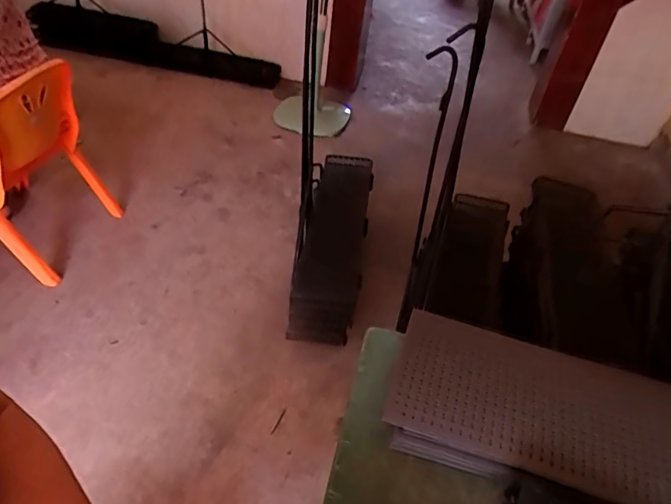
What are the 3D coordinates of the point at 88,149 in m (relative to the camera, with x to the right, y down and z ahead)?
(-0.935, -0.389, 1.841)

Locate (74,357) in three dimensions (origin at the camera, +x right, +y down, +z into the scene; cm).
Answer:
(-61.6, 24.9, 115.0)

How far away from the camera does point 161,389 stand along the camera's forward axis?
1093mm

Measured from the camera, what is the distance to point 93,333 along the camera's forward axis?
1181 millimetres

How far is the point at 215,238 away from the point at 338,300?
508mm

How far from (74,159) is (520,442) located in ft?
4.38

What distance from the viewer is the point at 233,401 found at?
1.10m

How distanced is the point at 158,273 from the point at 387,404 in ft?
3.35

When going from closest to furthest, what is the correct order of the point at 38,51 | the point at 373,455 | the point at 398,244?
the point at 373,455 < the point at 38,51 < the point at 398,244

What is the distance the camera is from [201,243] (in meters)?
1.43

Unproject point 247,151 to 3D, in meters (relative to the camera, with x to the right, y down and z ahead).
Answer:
(-0.329, -0.377, 1.826)

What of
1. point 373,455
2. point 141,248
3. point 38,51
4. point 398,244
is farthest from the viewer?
point 398,244

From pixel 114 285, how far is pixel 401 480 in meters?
1.06

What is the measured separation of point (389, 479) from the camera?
1.404ft

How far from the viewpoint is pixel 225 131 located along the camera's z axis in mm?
1794

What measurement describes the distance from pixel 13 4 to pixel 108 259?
24.59 inches

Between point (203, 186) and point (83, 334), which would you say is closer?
point (83, 334)

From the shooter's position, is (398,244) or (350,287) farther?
(398,244)

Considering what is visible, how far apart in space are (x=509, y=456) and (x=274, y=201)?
1.29m

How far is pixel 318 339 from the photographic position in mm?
1191

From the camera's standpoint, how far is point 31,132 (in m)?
1.10

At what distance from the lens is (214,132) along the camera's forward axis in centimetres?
182.7

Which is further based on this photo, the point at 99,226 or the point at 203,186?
the point at 203,186
